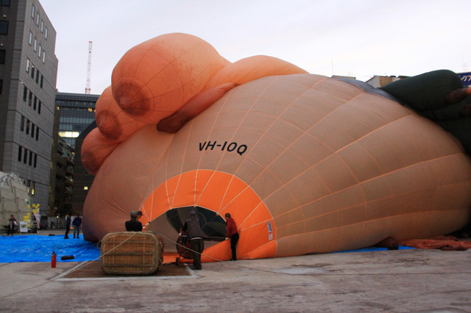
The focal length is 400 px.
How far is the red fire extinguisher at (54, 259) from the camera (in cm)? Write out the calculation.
Edge pixels: (54, 250), (53, 268)
True size: about 29.1 cm
Apparent size = sqrt((54 - 53)^2 + (268 - 250)^2) = 18 px
Distance from the camera = focal length * true size / apparent size = 400 * 29.1 / 18 = 646.7 cm
